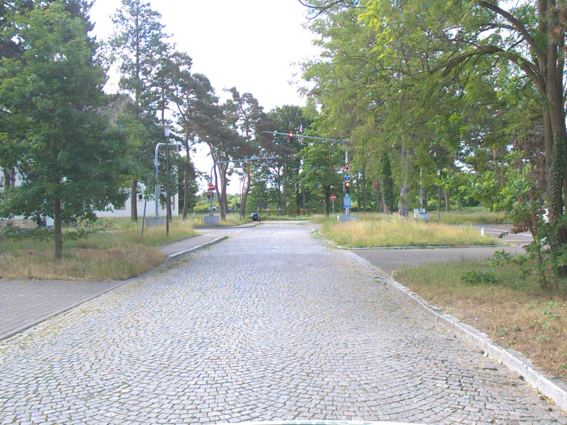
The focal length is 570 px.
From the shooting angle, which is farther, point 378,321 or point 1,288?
point 1,288

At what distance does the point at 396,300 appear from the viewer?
33.5 ft

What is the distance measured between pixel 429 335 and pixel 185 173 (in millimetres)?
60581

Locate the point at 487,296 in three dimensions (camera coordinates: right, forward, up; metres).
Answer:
(3.19, 8.88, -1.25)

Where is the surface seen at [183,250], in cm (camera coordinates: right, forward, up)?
(-391, 2241, -141)

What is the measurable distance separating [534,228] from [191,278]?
781cm

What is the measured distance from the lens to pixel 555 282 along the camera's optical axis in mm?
9529

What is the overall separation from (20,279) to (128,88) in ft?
147

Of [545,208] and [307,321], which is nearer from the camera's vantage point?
[307,321]

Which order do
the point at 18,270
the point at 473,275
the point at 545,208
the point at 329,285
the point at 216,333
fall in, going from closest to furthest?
the point at 216,333 → the point at 545,208 → the point at 473,275 → the point at 329,285 → the point at 18,270

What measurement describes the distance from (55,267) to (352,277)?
24.8ft

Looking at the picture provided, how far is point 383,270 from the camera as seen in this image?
15311 millimetres

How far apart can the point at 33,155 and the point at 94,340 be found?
9.79 metres

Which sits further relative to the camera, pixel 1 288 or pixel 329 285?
pixel 1 288

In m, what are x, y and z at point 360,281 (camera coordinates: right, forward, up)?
(1.74, 12.88, -1.48)

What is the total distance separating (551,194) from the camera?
1119 centimetres

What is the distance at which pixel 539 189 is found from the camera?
9.23m

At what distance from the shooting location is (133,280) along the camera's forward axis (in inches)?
563

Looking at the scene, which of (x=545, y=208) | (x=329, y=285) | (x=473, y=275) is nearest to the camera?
(x=545, y=208)

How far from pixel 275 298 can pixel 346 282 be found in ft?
8.73

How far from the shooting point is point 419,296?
33.1ft

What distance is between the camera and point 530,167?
8.72m

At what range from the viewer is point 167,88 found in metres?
58.2
